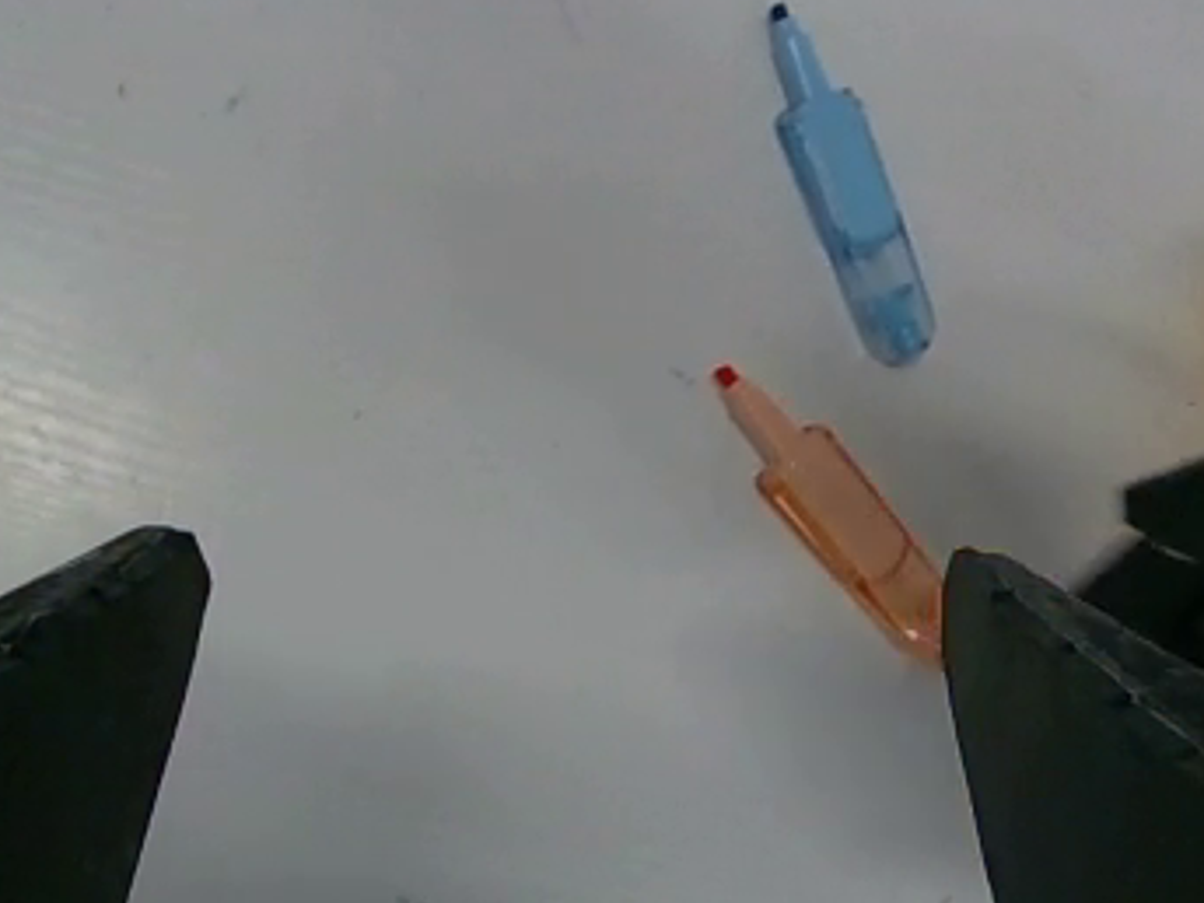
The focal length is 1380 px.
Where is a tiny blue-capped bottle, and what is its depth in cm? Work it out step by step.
Pixel: (824, 134)
Edges: (773, 5), (916, 355)
Apparent size = sqrt((916 - 773)^2 + (355 - 5)^2) = 378 px
Physical size ≈ 11.4 cm
Depth = focal length * physical size / apparent size = 1380 * 11.4 / 378 = 41.6 cm
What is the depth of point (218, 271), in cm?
35.0
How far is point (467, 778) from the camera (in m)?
0.362
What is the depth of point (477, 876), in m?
0.360
